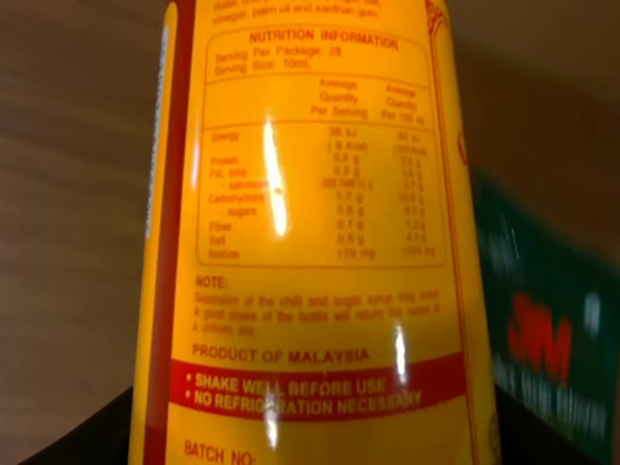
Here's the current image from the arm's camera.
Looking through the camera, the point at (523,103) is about 29.1 cm away.
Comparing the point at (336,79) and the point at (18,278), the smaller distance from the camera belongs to the point at (336,79).
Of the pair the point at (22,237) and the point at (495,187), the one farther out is the point at (495,187).
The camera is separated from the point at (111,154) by 18.1 cm.
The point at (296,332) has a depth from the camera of 5.4 cm.
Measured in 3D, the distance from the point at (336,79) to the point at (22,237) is 15.4 cm.
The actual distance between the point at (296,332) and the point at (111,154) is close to 15.9 cm.
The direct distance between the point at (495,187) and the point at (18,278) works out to 24.0 cm.
